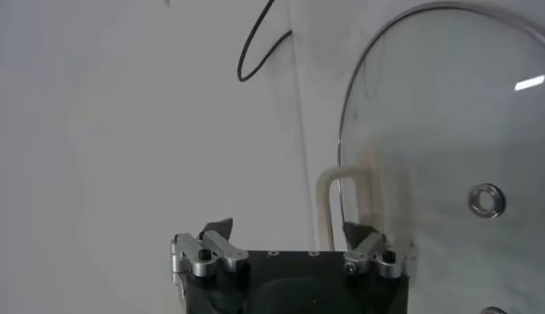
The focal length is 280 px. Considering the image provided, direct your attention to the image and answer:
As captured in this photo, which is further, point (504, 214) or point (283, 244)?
point (283, 244)

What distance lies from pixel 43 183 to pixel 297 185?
0.476m

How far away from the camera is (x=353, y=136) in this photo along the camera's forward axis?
11.53 inches

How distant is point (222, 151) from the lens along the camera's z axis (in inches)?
21.65

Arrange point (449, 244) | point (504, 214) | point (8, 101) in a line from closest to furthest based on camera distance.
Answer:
point (504, 214), point (449, 244), point (8, 101)

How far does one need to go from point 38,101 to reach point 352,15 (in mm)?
566

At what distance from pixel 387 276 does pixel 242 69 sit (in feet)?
1.613

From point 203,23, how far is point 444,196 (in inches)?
21.07

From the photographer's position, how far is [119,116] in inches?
20.84

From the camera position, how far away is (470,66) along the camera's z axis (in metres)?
0.146

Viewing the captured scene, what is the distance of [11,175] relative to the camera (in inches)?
20.11

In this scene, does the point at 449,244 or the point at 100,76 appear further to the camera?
the point at 100,76

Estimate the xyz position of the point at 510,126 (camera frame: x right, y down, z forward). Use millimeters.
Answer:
(111, -15, 130)

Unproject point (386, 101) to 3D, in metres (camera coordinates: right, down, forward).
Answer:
(0.089, -0.044, 0.221)

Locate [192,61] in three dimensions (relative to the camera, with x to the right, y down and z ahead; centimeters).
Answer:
(-16.0, -19.0, 54.7)

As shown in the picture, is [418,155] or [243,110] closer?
[418,155]

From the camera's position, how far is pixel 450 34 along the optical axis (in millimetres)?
156

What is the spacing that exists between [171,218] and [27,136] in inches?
11.92

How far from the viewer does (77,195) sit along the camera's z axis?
1.706ft

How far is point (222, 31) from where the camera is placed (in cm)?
55.7

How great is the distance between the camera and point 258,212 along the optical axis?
0.551 metres

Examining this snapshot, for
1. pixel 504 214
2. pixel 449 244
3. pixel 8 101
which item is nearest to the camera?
pixel 504 214

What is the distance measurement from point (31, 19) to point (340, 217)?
2.106 feet
